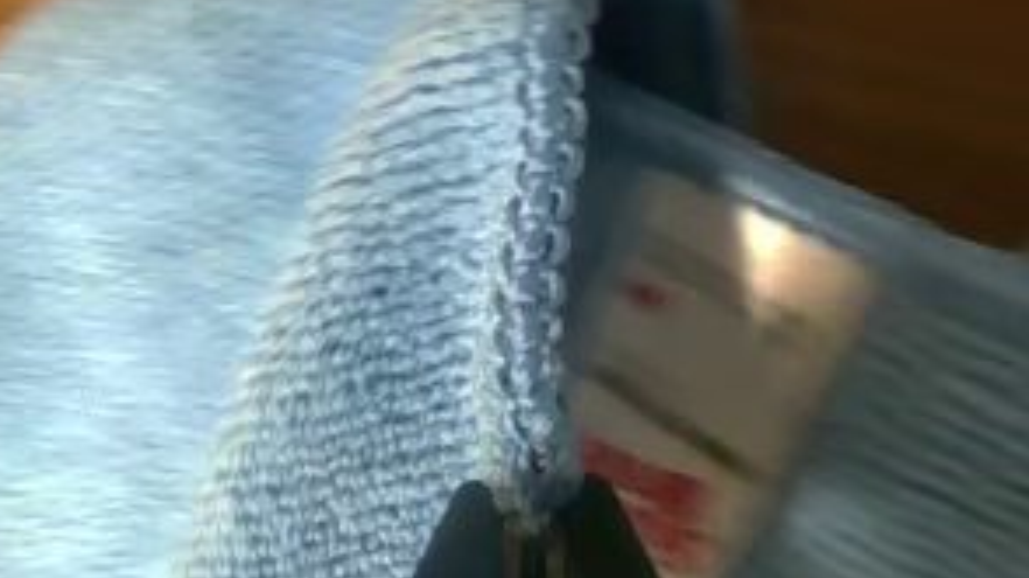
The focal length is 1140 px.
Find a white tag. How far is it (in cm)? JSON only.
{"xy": [726, 320], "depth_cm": 12.5}
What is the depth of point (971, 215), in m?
0.125
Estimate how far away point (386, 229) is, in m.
0.120
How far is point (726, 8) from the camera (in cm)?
12.9
